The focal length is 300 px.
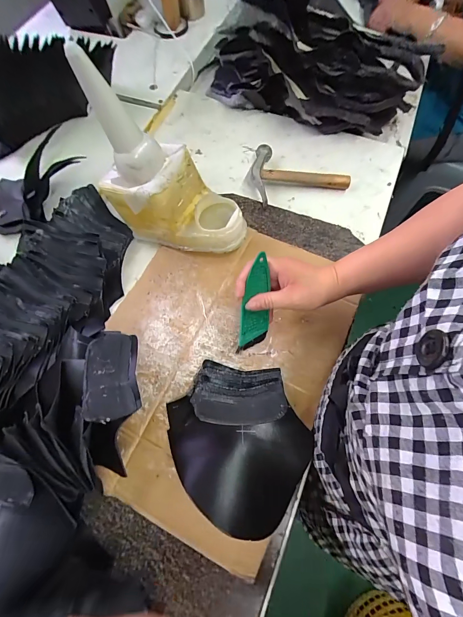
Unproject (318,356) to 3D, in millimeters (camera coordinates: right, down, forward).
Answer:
(127, 70, 431)

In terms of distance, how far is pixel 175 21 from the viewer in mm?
841

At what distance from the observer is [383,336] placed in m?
0.270

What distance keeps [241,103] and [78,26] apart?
1.977 ft

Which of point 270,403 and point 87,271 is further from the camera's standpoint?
point 87,271

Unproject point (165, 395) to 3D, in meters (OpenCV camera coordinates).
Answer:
(-0.093, 0.122, 0.415)

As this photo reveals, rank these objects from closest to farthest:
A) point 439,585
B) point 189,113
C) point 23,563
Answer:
point 439,585
point 23,563
point 189,113

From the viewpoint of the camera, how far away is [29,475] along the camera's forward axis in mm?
322

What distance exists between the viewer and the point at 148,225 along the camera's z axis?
47.8cm

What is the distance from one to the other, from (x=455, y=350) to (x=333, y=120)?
59.7 centimetres

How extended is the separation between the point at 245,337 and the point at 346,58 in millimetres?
542

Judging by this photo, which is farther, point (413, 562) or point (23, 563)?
point (23, 563)

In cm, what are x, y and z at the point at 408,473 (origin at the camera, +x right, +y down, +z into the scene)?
(10.6, 9.9, 17.8)

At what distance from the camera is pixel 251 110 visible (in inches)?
25.75

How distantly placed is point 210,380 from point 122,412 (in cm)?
12.8

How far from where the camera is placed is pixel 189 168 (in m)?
0.444

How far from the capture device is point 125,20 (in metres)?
0.828

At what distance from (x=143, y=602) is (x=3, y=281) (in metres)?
0.468

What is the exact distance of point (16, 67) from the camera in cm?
60.1

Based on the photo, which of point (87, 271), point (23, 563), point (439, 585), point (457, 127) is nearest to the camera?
point (439, 585)

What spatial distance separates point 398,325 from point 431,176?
3.478 ft

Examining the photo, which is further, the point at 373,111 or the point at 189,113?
the point at 189,113

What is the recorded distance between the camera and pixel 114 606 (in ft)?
1.084
